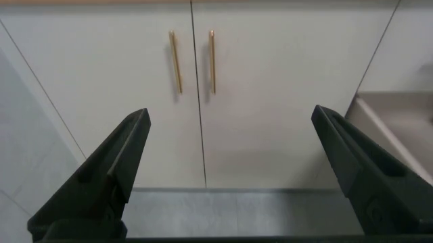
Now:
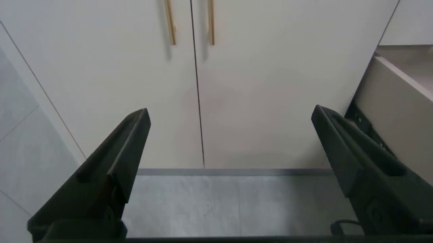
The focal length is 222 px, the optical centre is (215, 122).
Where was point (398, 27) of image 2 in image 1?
[373, 79]
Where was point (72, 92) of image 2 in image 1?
[89, 125]
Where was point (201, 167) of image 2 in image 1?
[203, 186]
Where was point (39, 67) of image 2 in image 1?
[62, 107]
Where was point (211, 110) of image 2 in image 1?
[212, 141]
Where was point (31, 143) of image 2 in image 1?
[52, 170]
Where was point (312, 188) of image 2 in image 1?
[305, 205]
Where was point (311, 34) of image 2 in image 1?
[299, 84]
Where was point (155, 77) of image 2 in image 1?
[163, 115]
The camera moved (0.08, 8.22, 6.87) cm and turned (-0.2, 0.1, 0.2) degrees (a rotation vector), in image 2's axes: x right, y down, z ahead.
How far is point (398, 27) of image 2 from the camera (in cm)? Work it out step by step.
Match in image 1: (373, 79)
Lens distortion: small
With the camera's turn undone = (373, 79) rotated by (0.2, -0.1, -0.2) degrees = (372, 78)
Disparity in y = 78 - 27 = 51 px
Pixels from centre = 78 - 122 = -44 px
Depth = (focal length * move down - pixels from centre * move ahead) / disparity = (222 * 8.22 - (-44) * 6.87) / 51 = (1824.84 - (-302.28)) / 51 = 2127.12 / 51 = 41.7 cm
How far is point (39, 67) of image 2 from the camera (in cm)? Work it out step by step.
Match in image 1: (62, 107)
Lens distortion: small
With the camera's turn undone = (62, 107) rotated by (0.2, -0.1, -0.2) degrees = (61, 107)
Disparity in y = 107 - 67 = 40 px
Pixels from centre = 107 - 122 = -15 px
Depth = (focal length * move down - pixels from centre * move ahead) / disparity = (222 * 8.22 - (-15) * 6.87) / 40 = (1824.84 - (-103.05)) / 40 = 1927.89 / 40 = 48.2 cm
